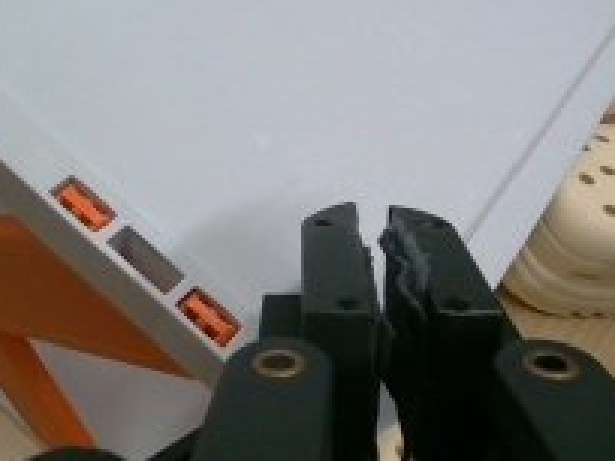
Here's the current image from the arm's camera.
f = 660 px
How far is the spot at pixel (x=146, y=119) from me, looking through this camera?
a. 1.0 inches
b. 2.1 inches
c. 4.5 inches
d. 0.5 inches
c.
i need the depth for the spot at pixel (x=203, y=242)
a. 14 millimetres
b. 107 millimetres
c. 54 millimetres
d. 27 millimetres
b.
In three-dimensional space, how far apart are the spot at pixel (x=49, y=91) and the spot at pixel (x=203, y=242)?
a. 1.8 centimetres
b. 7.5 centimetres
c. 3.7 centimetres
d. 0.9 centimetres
c.
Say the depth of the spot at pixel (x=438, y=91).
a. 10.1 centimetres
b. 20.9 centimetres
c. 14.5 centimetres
c.
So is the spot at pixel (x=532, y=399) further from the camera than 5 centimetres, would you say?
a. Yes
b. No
a.
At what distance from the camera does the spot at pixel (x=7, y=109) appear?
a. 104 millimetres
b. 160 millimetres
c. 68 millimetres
a.
